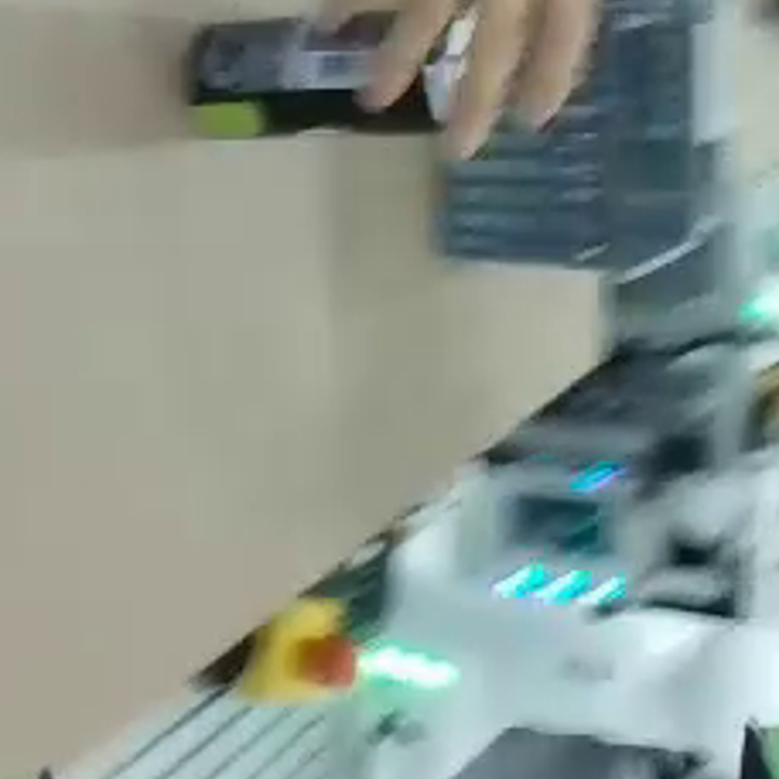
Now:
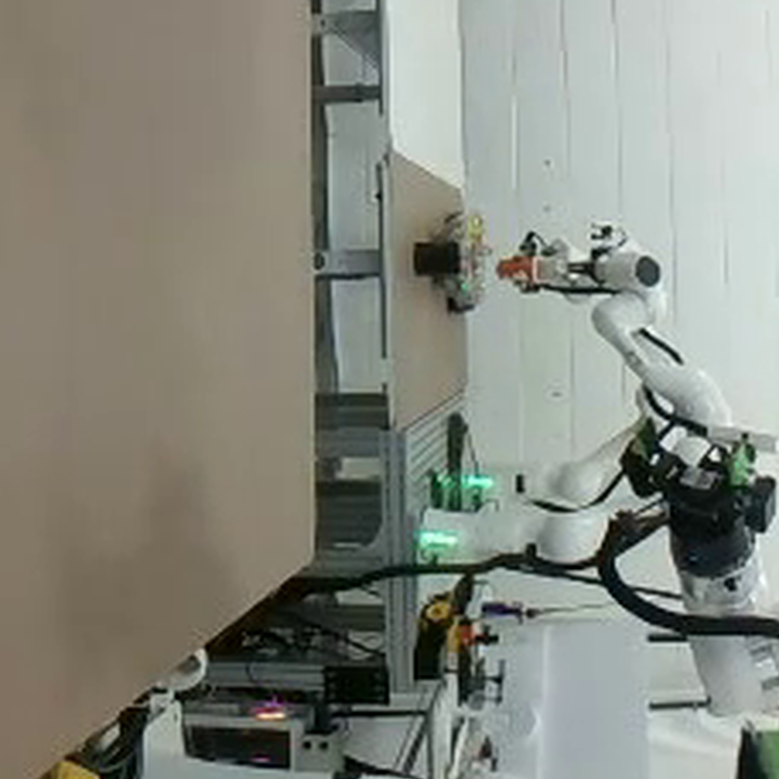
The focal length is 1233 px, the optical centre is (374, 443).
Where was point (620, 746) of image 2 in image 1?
out of view
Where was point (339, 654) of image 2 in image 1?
[667, 419]
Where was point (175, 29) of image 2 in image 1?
out of view
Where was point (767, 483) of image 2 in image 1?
out of view
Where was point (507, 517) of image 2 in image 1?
out of view
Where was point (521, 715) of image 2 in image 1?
out of view
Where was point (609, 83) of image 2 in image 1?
out of view
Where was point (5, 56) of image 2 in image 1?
out of view
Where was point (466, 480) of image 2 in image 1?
out of view
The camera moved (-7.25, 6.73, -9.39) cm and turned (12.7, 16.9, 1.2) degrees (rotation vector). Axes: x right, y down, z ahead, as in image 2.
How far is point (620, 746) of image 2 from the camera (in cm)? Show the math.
Match in image 1: out of view, so can't triangulate
Depth by eye ≈ 295.5 cm
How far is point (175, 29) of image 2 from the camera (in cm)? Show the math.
Match in image 1: out of view, so can't triangulate
Depth by eye ≈ 83.9 cm
